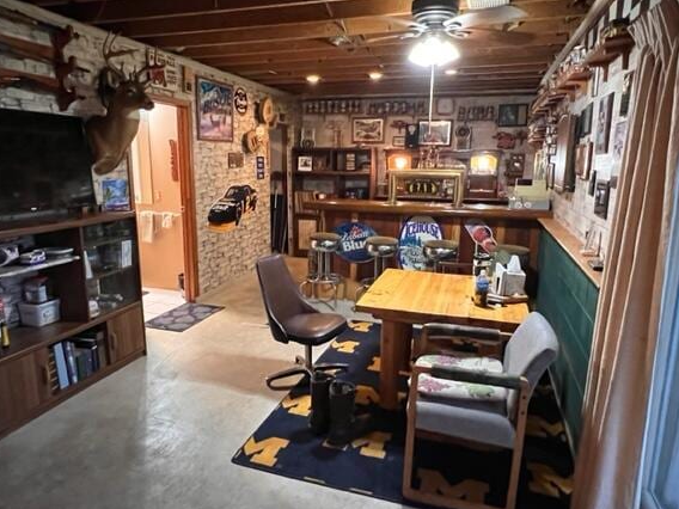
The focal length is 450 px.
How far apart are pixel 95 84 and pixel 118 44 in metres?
0.49

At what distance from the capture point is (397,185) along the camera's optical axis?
19.3 ft

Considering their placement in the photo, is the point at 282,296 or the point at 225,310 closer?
the point at 282,296

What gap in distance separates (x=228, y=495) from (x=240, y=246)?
13.8ft

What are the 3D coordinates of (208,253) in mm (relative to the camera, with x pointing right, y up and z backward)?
(-1567, 7, -5356)

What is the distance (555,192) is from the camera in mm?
4397

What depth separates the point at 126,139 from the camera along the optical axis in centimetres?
358

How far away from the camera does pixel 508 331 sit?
100.0 inches

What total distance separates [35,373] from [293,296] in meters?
1.70

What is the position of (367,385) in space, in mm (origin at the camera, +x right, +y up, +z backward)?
(201, -936, -3229)

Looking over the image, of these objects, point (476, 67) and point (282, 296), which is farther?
point (476, 67)

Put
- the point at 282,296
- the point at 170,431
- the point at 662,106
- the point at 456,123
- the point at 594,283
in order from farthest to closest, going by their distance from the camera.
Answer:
1. the point at 456,123
2. the point at 282,296
3. the point at 170,431
4. the point at 594,283
5. the point at 662,106

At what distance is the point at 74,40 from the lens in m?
3.33

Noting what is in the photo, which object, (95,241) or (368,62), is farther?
(368,62)

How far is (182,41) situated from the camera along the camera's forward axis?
394cm

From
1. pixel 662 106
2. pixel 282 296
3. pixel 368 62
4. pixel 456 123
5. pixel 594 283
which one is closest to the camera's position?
pixel 662 106

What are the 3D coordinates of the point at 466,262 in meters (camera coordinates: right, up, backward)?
(1.37, -0.08, -4.85)

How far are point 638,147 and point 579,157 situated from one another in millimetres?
1846

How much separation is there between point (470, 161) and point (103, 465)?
20.6ft

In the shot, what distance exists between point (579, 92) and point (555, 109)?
3.61 ft

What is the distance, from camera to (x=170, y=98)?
4.43m

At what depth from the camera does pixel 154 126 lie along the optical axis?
5.07 meters

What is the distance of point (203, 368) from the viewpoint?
3479mm
